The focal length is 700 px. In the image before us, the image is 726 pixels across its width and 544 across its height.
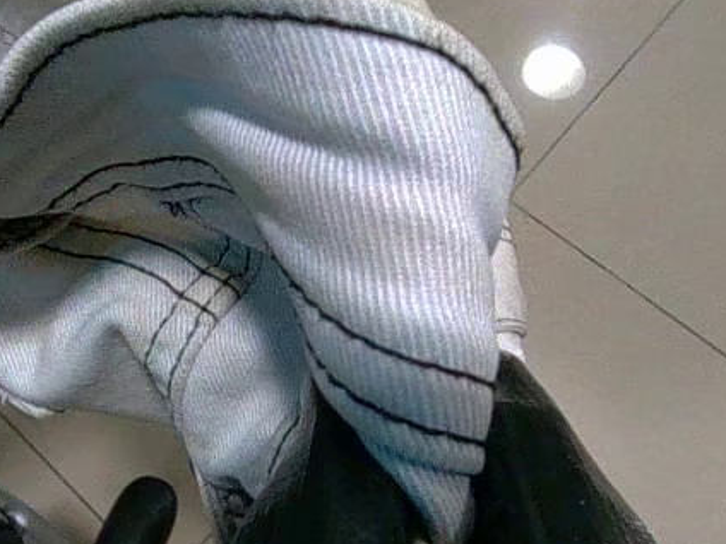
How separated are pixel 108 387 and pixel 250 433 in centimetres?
3.6

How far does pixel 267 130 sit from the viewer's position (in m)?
0.06

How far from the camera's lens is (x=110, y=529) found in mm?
680

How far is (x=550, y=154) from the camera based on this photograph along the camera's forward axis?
2.750 feet

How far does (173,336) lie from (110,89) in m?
0.05

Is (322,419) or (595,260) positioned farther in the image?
(595,260)

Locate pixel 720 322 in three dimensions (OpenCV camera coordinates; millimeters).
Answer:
(391, 56, 750)

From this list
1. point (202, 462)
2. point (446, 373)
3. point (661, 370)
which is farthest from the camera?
point (661, 370)

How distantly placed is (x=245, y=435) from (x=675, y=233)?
781 millimetres

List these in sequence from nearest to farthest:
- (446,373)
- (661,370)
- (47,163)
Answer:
(446,373) < (47,163) < (661,370)

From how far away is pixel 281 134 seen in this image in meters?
0.06

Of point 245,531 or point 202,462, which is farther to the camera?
point 202,462

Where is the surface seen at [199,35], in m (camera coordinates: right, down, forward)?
(-0.014, -0.021, 0.062)

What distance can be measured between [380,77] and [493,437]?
0.03 m

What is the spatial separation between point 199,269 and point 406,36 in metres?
0.07

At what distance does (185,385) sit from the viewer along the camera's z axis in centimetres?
11.3

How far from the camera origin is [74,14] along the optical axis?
0.206 feet

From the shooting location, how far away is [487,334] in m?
0.06

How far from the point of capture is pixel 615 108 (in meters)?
0.85

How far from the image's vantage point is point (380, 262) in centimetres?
5.9

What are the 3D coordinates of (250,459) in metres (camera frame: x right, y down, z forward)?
(-0.018, 0.030, 0.107)
